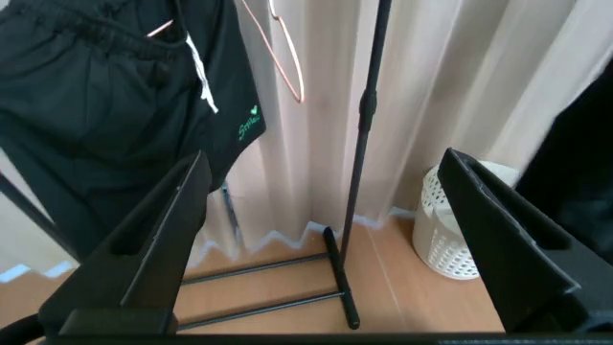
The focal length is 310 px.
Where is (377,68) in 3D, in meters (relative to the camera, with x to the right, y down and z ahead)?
(0.136, -0.190, 0.569)

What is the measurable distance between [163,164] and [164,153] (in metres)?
0.020

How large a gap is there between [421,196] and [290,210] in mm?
495

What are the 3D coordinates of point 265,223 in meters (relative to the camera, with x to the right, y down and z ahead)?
(-0.154, 0.209, 1.299)

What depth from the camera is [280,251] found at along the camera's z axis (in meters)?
1.365

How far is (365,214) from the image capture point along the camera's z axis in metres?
1.410

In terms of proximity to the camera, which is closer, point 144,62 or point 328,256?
point 144,62

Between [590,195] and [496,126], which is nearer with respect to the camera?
[590,195]

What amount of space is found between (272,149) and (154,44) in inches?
20.86

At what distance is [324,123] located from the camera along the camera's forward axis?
0.948 metres

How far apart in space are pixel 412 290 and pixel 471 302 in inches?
8.90

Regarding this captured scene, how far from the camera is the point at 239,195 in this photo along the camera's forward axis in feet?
3.475

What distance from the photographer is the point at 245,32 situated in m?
0.674

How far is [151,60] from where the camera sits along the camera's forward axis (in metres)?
0.454

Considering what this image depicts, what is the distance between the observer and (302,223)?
1.309 meters

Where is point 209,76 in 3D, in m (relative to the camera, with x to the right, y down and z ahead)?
(-0.176, -0.182, 0.587)

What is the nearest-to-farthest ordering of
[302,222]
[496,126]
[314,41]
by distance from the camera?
[314,41]
[496,126]
[302,222]

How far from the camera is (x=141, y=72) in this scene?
0.447 metres

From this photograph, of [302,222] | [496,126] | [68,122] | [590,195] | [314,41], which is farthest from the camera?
[302,222]

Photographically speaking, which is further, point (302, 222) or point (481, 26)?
point (302, 222)

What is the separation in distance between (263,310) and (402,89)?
0.925m

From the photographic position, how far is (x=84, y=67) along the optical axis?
0.392 metres

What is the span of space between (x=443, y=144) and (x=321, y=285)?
0.716 metres
